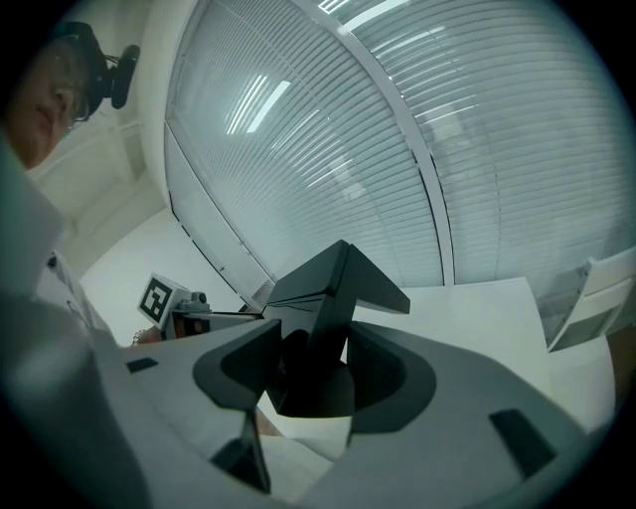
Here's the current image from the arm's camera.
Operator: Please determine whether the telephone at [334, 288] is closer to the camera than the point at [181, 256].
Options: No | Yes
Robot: Yes
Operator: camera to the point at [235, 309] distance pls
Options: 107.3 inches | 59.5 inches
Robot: 107.3 inches
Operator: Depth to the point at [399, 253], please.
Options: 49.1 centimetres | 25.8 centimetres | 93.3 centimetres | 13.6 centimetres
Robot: 49.1 centimetres
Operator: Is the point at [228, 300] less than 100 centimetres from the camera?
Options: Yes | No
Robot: No
